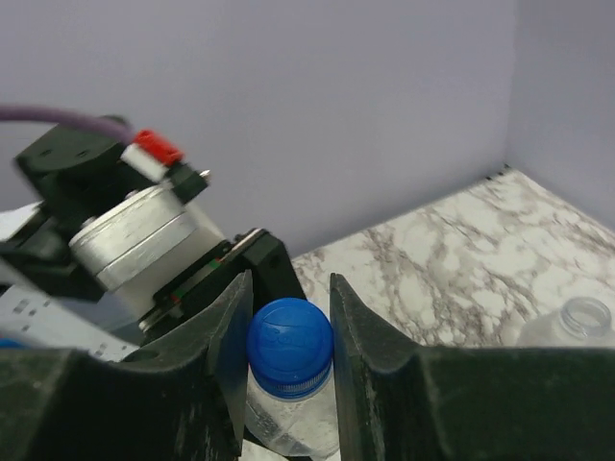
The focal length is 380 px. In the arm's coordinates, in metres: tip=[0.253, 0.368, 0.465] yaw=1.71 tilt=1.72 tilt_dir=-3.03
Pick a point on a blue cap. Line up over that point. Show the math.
Blue cap: at (289, 333)
Where the gripper would land: below the picture
Gap right in the picture ≈ 0.002 m
Gap up in the picture ≈ -0.033 m, after correcting for the viewing angle (in raw pixels, the point is above the landing spot)
Picture right, in the arm's axes = (cos(yaw), sin(yaw)) = (cos(1.71), sin(1.71)) = (-0.139, 0.990)
Picture up, in the arm's axes = (-sin(yaw), cos(yaw)) = (-0.990, -0.139)
Move = gap right · picture right + gap up · picture up = 0.002 · (-0.139, 0.990) + (-0.033) · (-0.990, -0.139) = (0.032, 0.007) m
New position = tip + move = (0.253, 0.368) + (0.032, 0.007) = (0.285, 0.375) m
Length of the move = √(0.032² + 0.007²) = 0.033 m
Already lined up (within 0.02 m)? 0.033 ≥ 0.02, so no
